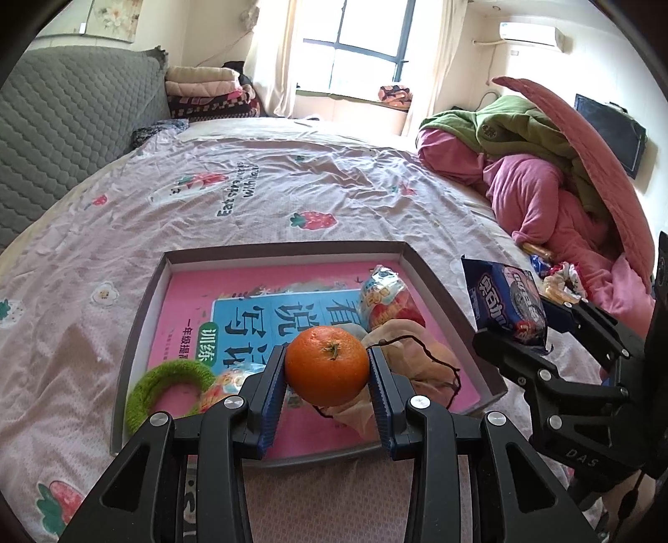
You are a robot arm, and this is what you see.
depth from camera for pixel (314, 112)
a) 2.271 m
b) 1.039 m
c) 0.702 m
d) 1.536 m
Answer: a)
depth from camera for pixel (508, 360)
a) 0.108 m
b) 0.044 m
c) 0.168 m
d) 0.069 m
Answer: a)
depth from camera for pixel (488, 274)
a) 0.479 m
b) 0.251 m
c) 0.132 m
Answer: c)
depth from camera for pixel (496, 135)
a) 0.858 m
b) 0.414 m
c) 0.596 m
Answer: c)
